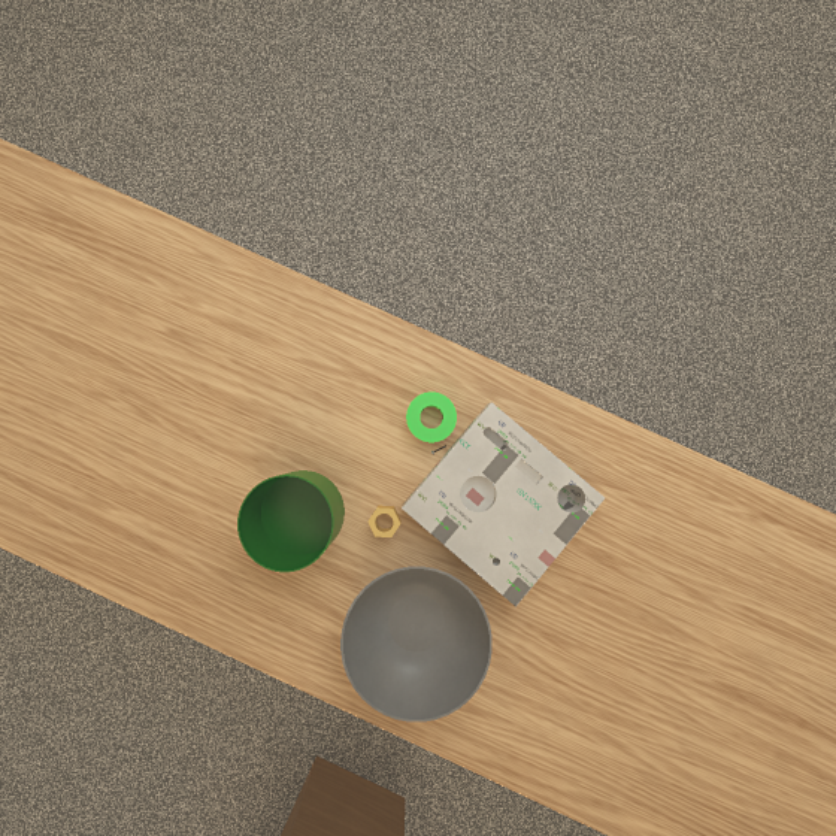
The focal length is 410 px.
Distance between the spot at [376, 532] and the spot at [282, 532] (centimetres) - 13.2 centimeters
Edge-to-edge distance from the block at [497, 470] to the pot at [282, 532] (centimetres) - 8.1 centimeters
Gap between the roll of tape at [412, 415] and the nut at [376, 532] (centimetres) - 10.0 centimeters
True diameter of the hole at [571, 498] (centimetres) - 3.7 centimeters
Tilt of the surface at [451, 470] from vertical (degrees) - 90°
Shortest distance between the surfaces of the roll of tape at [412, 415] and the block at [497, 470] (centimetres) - 1.3 centimeters
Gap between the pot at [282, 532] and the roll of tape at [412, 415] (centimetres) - 13.0 centimeters
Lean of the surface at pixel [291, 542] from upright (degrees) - 89°
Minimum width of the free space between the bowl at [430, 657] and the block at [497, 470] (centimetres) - 2.4 centimeters
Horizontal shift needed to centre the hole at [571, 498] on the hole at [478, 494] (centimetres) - 12.3 centimeters
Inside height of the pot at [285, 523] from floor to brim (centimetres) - 7.1 centimeters
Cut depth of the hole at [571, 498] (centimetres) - 3.3 centimeters
